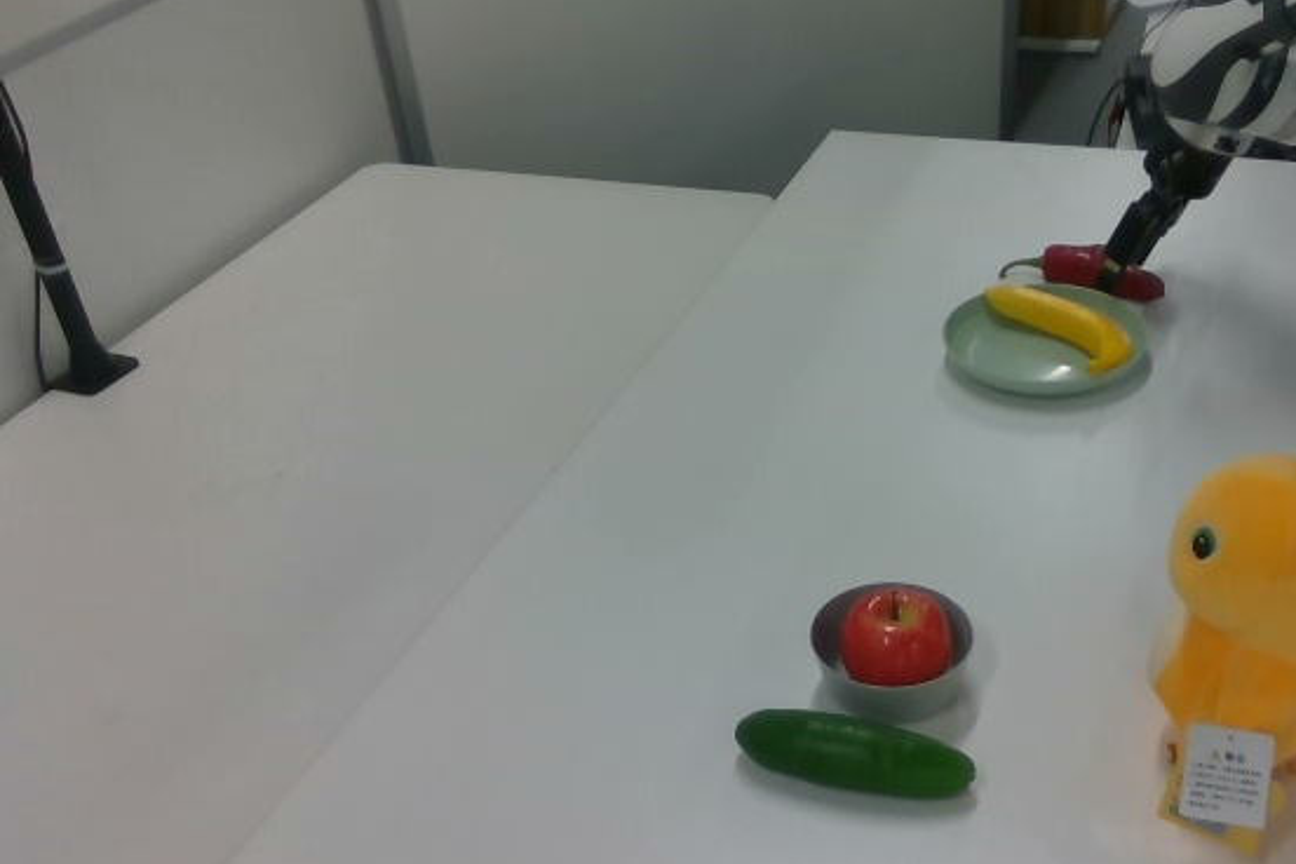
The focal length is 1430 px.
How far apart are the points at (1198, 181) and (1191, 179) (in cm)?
0.8
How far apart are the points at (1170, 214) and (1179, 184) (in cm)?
4.2
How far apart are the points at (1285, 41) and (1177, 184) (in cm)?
26.2
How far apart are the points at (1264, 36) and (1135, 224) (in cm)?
28.2
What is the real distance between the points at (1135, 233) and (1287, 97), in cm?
21.9
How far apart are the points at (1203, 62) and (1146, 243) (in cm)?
26.4
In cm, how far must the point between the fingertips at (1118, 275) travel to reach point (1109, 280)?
5.2
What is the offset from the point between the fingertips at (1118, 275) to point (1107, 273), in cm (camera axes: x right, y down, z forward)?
-2.4, 0.6, -4.7
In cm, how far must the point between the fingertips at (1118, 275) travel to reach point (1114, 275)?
5.4
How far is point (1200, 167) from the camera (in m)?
1.373
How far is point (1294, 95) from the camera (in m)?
1.214
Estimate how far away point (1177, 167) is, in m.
1.381
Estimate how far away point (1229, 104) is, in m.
1.215
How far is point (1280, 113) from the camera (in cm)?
122.4
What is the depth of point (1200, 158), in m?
1.370
